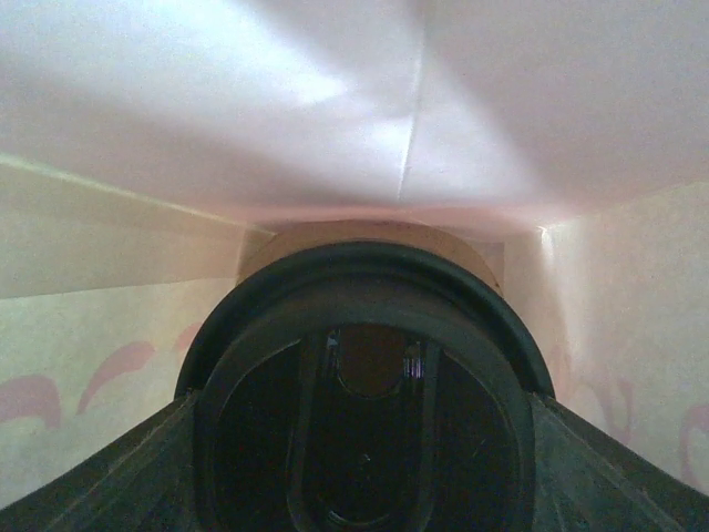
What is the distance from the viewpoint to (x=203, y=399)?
83mm

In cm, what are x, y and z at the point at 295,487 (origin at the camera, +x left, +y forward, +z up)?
(1.1, 8.6, -4.4)

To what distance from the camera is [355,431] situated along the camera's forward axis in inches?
3.46

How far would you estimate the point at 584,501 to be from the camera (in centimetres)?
7.3

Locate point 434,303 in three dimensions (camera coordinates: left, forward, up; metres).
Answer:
(-0.016, 0.084, -0.007)

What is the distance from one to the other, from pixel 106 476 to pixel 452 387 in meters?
0.060

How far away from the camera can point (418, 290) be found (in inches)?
3.43

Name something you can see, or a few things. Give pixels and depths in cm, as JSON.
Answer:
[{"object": "lidded takeout coffee", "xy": [366, 366], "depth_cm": 8.8}]

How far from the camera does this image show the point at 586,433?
7.4 centimetres

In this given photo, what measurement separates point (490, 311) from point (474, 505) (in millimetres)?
39

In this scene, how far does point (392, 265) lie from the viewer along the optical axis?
0.091m

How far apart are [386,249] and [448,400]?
32 mm

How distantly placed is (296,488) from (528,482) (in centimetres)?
4.6

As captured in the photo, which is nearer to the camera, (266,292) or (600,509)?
(600,509)

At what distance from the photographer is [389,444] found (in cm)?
8.7

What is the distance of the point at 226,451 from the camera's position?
0.084 metres
